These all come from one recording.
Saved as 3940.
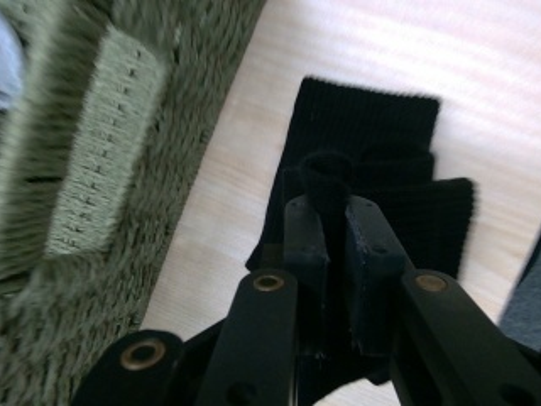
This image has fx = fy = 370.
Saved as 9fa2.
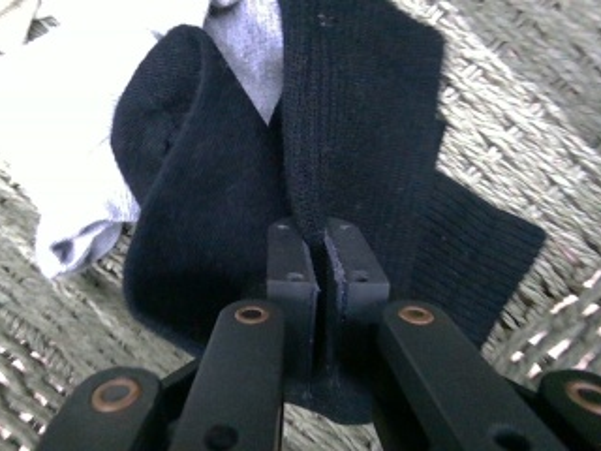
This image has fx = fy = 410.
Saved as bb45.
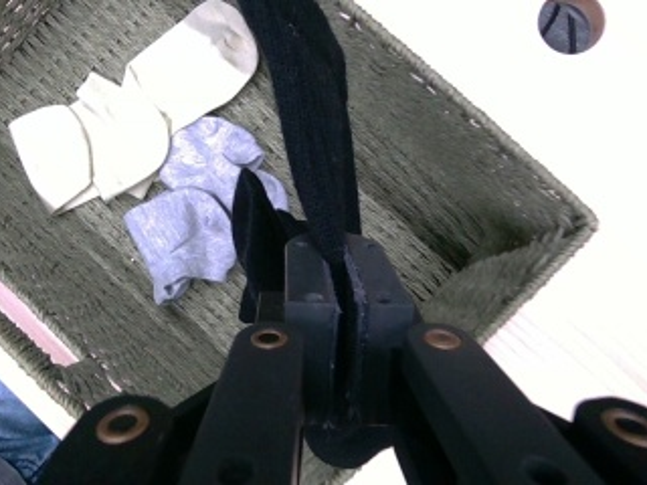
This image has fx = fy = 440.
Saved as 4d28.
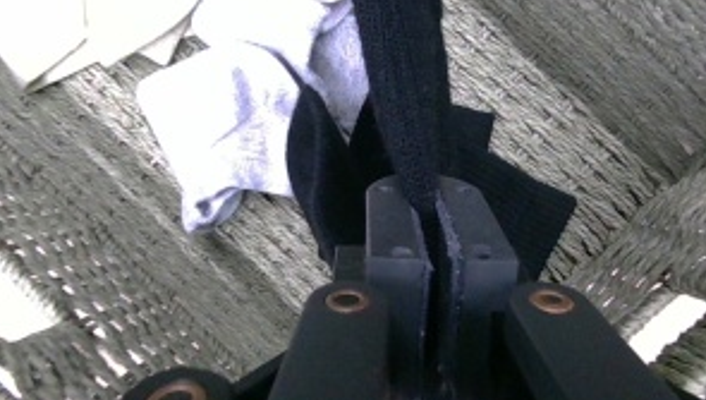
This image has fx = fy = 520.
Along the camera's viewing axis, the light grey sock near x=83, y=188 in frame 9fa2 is 13 cm out.
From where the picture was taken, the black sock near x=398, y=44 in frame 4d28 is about 9 cm away.
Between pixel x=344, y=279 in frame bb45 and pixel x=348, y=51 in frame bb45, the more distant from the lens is pixel x=348, y=51 in frame bb45.
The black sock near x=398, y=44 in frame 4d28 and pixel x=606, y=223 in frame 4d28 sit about 19 cm from each other.
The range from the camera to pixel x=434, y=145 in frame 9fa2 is 15 cm.
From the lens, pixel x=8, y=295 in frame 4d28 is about 20 cm away.
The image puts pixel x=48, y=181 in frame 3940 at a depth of 11 cm.
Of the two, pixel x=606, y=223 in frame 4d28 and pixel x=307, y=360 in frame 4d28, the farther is pixel x=606, y=223 in frame 4d28.
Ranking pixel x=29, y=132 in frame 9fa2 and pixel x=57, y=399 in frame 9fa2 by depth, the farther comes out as pixel x=57, y=399 in frame 9fa2.
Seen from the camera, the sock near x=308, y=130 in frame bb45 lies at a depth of 9 cm.
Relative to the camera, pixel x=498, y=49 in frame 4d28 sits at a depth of 24 cm.
